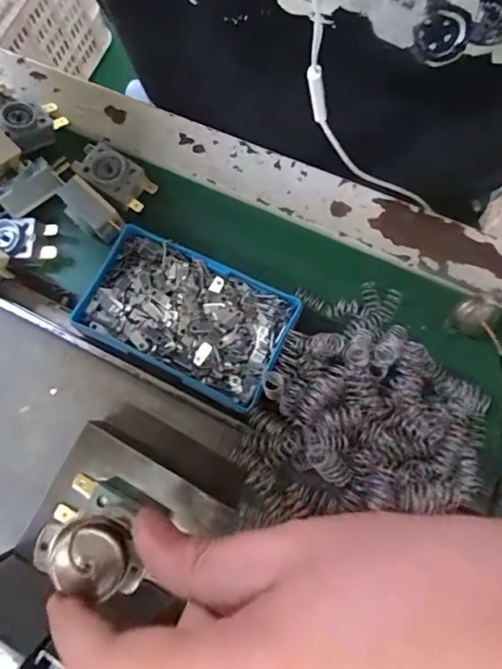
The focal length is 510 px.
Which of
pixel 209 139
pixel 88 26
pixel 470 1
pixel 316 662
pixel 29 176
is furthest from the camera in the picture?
pixel 88 26

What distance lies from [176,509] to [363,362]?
119 millimetres

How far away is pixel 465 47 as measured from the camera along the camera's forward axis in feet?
0.734

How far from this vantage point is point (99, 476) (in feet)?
0.779

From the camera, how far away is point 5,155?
0.288 m

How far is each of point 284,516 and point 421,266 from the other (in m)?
0.164

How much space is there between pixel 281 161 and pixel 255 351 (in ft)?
0.423

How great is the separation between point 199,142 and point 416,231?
0.150m

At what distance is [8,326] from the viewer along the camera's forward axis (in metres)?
0.274

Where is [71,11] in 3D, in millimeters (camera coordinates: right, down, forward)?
(-377, -679, 970)

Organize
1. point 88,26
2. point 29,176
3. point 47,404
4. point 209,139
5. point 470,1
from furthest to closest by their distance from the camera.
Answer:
point 88,26 → point 209,139 → point 29,176 → point 47,404 → point 470,1

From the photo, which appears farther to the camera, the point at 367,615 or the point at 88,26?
the point at 88,26

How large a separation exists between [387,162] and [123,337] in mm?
187

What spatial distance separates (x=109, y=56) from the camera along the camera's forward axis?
114.8 cm

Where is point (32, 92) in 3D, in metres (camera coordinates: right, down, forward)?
(-0.157, -0.174, 0.334)

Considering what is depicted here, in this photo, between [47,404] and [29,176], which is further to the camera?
[29,176]

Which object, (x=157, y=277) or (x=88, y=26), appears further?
(x=88, y=26)

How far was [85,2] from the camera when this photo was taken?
99.9 centimetres

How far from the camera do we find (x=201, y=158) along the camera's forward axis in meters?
0.326

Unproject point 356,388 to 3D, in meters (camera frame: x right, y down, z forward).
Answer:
(0.053, 0.026, 0.272)

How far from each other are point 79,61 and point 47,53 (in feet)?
0.404

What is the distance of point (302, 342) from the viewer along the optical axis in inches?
11.02

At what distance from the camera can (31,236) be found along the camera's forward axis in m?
0.300
